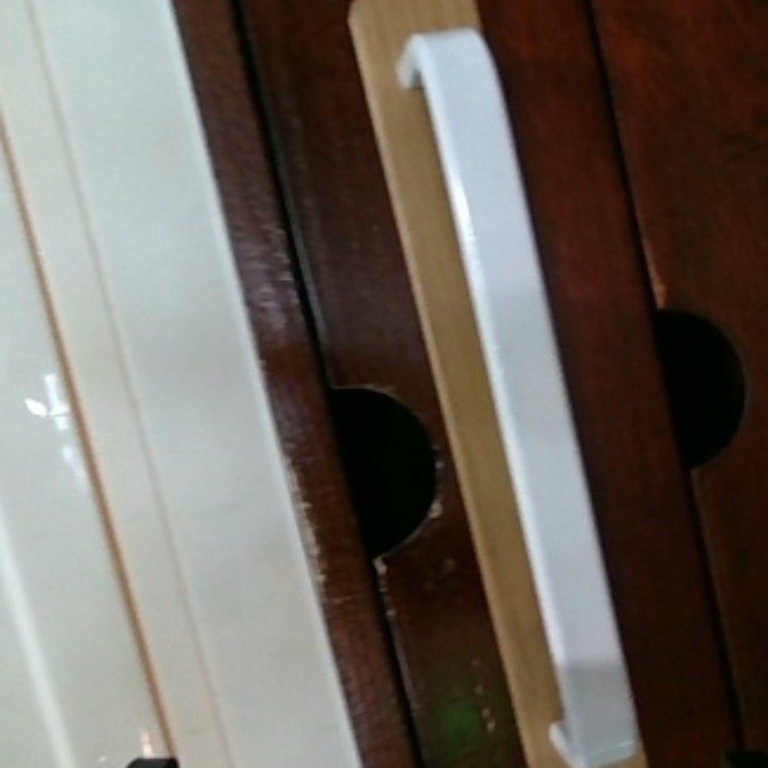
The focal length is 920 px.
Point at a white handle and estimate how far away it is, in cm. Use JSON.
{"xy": [451, 64], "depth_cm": 18.6}
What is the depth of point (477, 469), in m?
0.218
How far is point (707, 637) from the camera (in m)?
0.239
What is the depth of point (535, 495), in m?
0.193
